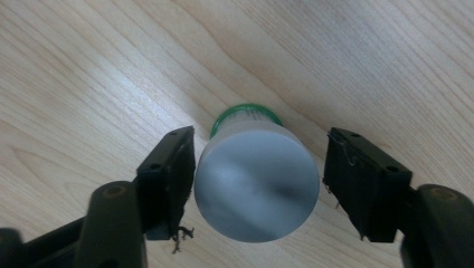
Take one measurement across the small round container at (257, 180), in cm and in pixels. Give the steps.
True span ≈ 3.4 cm
Edges: (203, 154), (316, 200)
Apparent span = √((316 − 203)² + (200 − 154)²) = 122 px
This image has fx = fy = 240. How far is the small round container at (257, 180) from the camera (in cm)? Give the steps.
Distance from the camera = focal length × true span / apparent span = 240 × 3.4 / 122 = 6.7 cm
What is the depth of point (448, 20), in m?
0.115
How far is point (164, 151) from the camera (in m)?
0.076
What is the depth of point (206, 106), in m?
0.124
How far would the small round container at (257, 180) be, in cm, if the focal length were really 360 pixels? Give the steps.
Distance from the camera = focal length × true span / apparent span = 360 × 3.4 / 122 = 10.0 cm
